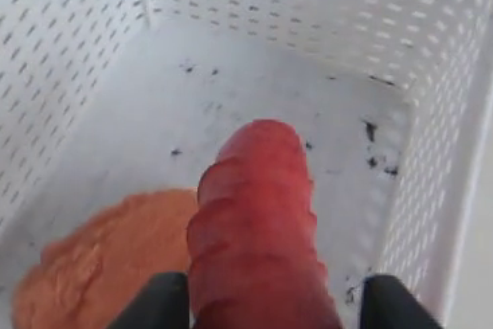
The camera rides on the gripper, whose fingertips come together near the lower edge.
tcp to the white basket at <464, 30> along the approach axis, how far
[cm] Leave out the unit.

11.9

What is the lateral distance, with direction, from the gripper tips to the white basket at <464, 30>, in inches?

right: 2.5

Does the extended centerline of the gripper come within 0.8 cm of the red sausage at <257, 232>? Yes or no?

No.

